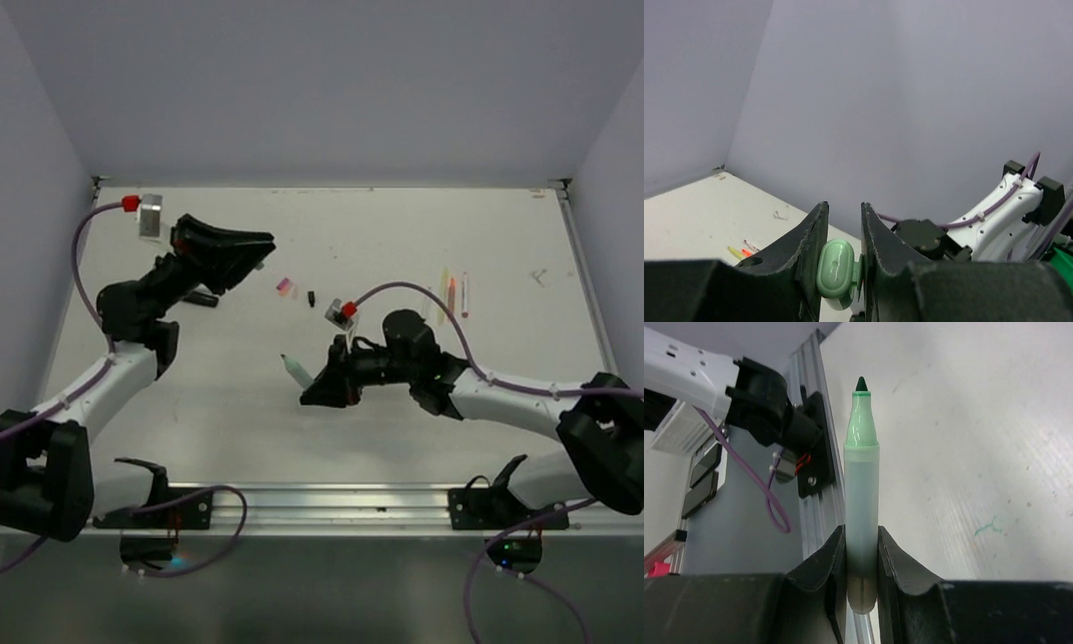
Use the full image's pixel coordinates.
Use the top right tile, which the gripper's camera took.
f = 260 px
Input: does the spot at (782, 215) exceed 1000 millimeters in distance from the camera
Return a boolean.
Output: false
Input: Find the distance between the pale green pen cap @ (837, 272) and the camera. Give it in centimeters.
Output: roughly 10.3 centimeters
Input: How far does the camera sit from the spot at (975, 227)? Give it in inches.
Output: roughly 15.9 inches
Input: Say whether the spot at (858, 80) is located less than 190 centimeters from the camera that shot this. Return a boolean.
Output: true
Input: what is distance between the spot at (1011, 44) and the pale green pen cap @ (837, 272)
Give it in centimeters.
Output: roughly 79.9 centimeters
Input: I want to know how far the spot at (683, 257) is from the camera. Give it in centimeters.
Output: roughly 51.2 centimeters
